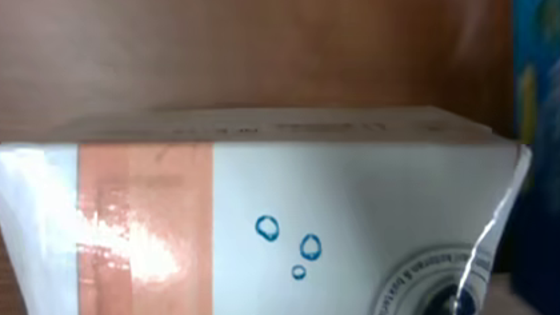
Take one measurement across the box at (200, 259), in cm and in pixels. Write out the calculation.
Actual span ≈ 7.2 cm
Edge pixels: (11, 259), (492, 259)
Span in the image = 492 − 11 = 481 px
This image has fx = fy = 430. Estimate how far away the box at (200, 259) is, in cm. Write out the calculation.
Depth = focal length × actual span ÷ span in the image = 430 × 7.2 ÷ 481 = 6.4 cm
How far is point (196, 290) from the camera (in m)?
0.064
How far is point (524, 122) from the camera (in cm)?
11.2
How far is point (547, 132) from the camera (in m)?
0.103
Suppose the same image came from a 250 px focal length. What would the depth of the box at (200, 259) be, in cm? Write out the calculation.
Depth = focal length × actual span ÷ span in the image = 250 × 7.2 ÷ 481 = 3.7 cm
